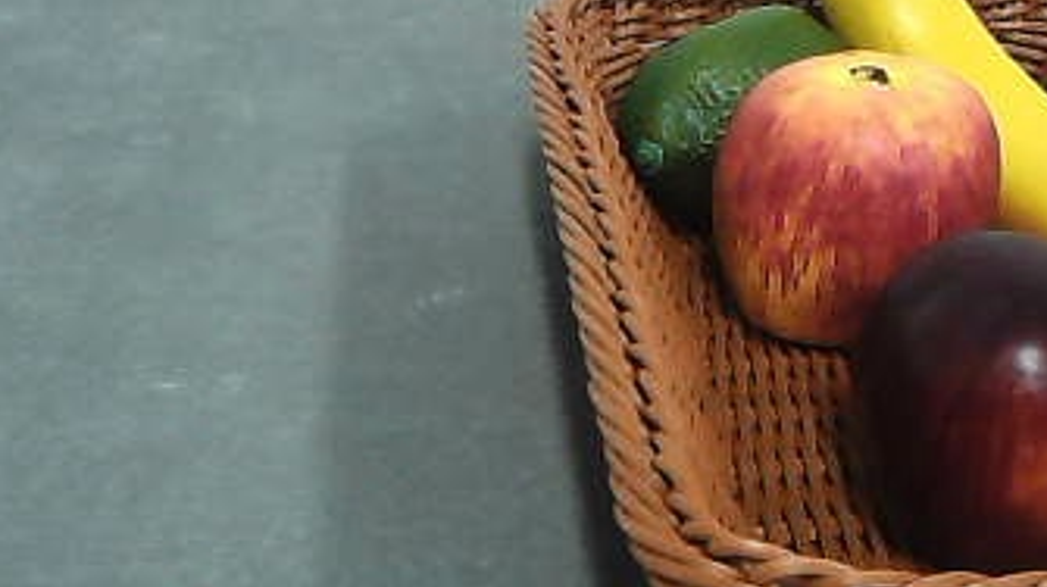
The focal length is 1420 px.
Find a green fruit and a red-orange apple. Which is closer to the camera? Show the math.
Green fruit: at (689, 82), depth: about 39.0 cm
Red-orange apple: at (857, 160), depth: about 32.6 cm
Comparison: 32.6 < 39.0
Answer: red-orange apple
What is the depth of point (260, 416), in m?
0.36
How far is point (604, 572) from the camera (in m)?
0.31
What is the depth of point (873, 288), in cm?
33.8
